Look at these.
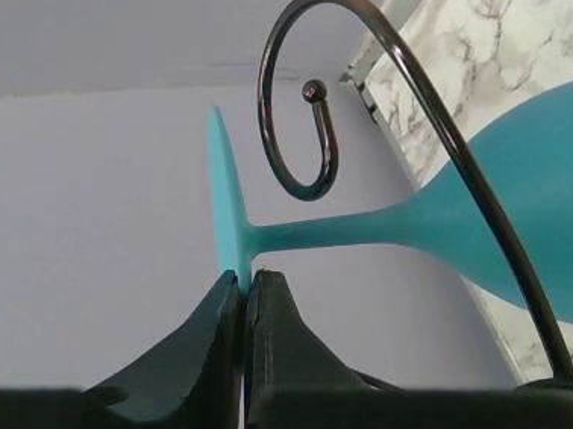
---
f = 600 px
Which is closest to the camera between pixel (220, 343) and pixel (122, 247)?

Pixel (220, 343).

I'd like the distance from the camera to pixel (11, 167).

475 millimeters.

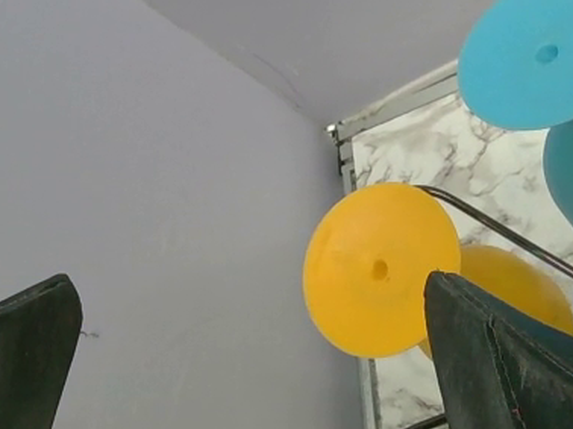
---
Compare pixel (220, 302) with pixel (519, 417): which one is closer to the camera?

Pixel (519, 417).

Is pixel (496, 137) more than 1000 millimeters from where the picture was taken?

No.

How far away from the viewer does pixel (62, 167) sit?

439 millimeters.

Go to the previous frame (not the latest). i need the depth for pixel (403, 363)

521 millimeters.

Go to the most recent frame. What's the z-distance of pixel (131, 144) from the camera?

502 millimeters.

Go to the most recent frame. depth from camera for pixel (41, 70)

450 millimeters.

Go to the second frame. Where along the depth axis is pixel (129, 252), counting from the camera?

464 millimeters.

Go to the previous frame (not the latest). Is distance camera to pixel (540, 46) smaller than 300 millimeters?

No.

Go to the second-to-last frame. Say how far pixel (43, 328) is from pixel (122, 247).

88 millimeters.

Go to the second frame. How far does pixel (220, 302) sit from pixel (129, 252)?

104 millimeters.

